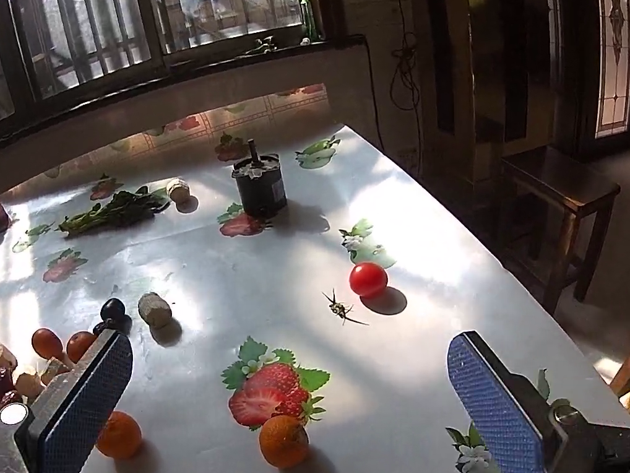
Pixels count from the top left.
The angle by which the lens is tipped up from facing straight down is 56 deg.
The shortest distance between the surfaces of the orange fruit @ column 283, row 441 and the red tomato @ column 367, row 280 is 0.130 m.
